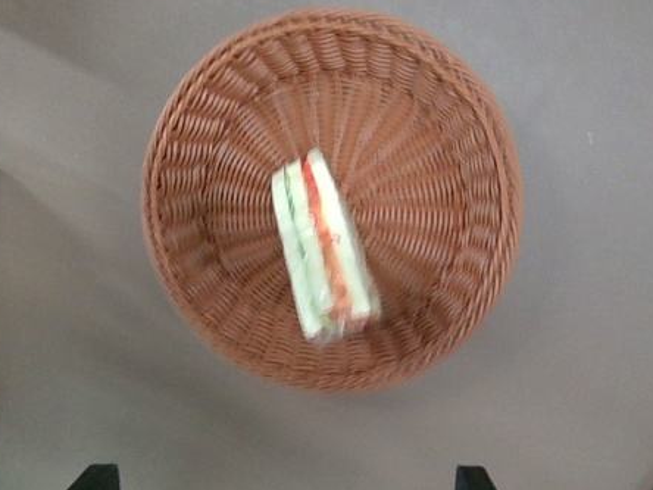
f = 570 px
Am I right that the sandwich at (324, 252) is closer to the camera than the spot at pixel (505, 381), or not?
yes
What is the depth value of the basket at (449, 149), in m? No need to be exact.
approximately 0.46 m
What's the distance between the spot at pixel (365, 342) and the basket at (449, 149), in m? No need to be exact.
approximately 0.17 m
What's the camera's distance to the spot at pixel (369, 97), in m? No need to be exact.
approximately 0.46 m
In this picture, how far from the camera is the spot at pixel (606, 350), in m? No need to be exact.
approximately 0.49 m
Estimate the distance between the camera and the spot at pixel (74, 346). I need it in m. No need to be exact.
approximately 0.55 m
